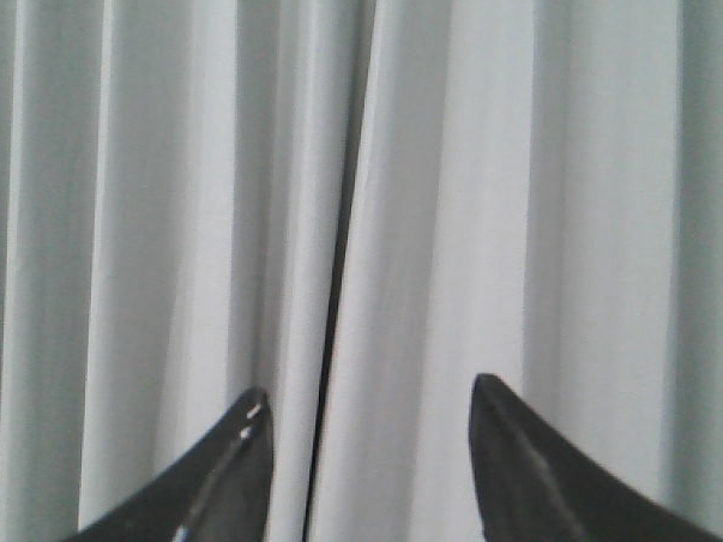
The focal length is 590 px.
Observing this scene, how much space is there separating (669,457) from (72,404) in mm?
675

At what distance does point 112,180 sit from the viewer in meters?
0.636

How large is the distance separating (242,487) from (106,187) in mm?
614

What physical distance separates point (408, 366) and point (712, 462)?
1.199 ft

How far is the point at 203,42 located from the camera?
2.107 feet

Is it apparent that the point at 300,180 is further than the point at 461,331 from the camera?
No

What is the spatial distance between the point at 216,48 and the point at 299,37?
0.090m

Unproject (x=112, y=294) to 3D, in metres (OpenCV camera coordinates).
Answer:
(-0.269, 0.025, 0.643)

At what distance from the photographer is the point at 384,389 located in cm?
67.3

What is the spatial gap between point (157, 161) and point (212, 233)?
10.6cm

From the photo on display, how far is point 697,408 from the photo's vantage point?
0.677 meters

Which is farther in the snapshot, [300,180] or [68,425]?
[68,425]

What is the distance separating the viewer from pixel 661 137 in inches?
25.30

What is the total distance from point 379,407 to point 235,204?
0.276 meters

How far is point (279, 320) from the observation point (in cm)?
68.4

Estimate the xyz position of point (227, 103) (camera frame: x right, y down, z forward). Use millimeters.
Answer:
(-143, -178, 628)

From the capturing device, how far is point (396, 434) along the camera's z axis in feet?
2.249

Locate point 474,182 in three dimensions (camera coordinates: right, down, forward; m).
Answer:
(0.126, -0.099, 0.659)

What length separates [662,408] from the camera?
0.655 m

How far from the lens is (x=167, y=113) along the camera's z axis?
65.8cm
